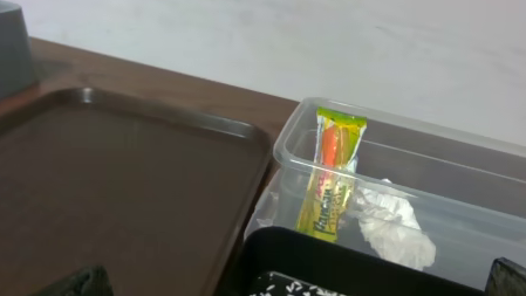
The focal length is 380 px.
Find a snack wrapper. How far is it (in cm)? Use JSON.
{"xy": [342, 128], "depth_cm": 34.9}
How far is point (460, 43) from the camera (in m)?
0.522
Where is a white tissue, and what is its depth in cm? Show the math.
Position in the image: (396, 239)
Endpoints: (368, 241), (413, 214)
Size in pixels = sqrt((413 - 368)^2 + (241 - 214)^2) = 52 px
Actual size: about 4.5 cm
Depth = focal length * actual size / size in pixels = 380 * 4.5 / 52 = 32.9 cm
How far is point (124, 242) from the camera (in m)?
0.311
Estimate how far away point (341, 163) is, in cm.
34.3
